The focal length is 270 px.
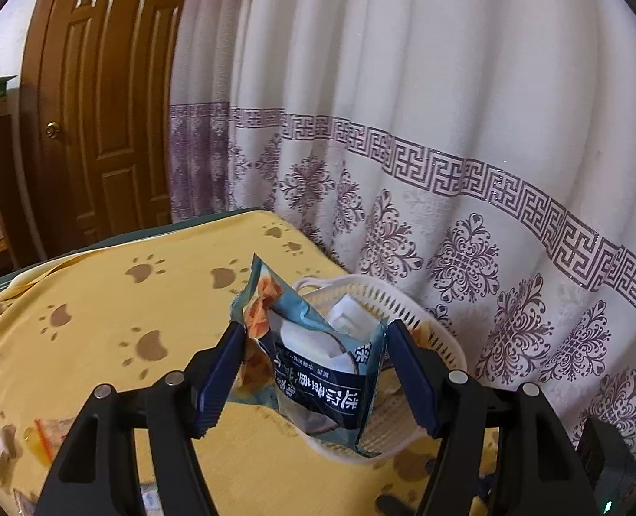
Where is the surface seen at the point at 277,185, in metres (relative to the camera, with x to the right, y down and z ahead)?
(-0.083, -0.149, 0.529)

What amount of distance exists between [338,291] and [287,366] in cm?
17.3

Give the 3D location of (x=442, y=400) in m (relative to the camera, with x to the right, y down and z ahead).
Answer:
(0.039, 0.045, 0.068)

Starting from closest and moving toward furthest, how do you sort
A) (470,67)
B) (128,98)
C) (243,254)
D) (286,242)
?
(470,67) → (243,254) → (286,242) → (128,98)

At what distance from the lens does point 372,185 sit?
40.0 centimetres

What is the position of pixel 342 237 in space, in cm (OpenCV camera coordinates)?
(4.5, -3.8, 49.5)

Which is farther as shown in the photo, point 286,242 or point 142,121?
point 142,121

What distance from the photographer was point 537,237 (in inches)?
8.96

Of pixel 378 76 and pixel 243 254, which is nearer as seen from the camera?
pixel 378 76

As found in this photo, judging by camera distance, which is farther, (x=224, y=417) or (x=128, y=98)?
(x=128, y=98)

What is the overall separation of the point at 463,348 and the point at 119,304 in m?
0.498

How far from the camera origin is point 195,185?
33.38 inches

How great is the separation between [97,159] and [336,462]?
132.8 centimetres

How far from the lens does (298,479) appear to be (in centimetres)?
16.3

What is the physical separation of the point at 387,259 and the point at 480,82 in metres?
0.259

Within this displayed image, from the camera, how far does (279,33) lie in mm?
443

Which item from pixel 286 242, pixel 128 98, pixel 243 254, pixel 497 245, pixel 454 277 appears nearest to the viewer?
pixel 497 245

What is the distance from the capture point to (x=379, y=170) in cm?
37.7

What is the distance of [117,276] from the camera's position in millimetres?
309

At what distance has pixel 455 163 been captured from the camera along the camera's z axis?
253 mm

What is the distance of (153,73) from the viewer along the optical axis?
776mm

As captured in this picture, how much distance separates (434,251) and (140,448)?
396 millimetres

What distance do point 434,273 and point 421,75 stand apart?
0.893ft
